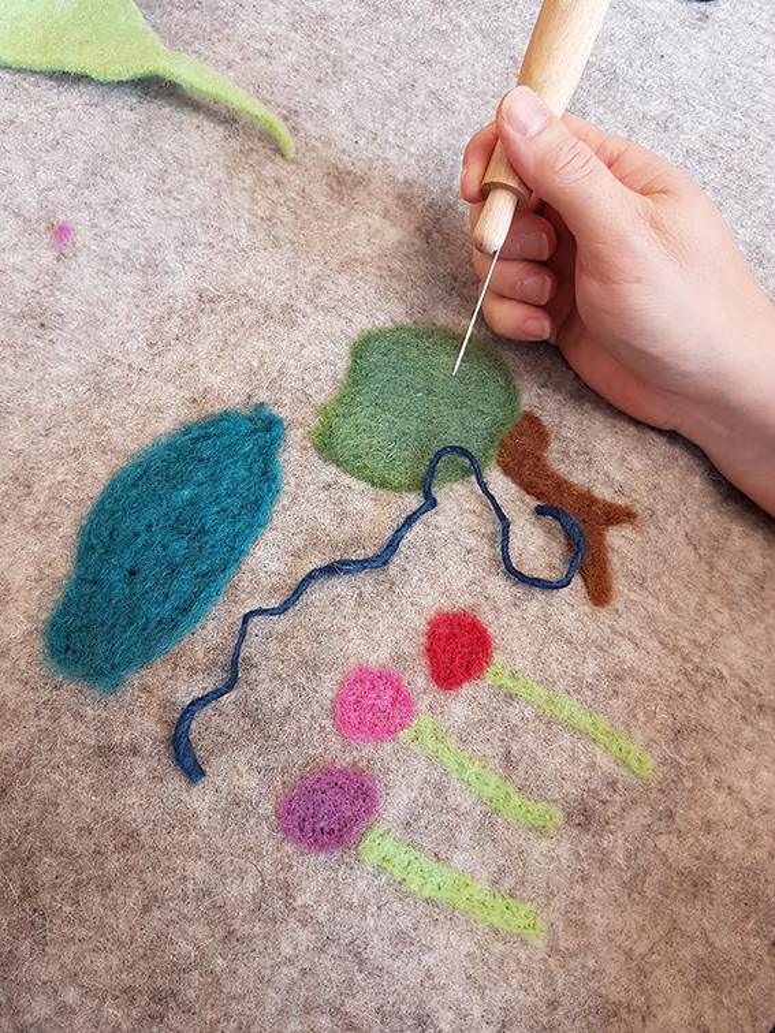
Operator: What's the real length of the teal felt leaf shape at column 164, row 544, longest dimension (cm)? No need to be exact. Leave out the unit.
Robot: 11
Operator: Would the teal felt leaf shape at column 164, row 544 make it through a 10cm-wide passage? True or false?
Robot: true
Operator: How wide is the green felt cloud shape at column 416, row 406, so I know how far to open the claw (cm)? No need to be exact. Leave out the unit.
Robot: 8
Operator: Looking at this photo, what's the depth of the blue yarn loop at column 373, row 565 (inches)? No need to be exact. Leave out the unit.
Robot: 15
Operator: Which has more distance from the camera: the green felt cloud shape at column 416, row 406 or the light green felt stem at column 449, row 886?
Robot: green felt cloud shape
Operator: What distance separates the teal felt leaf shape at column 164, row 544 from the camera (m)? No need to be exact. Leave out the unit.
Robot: 0.39
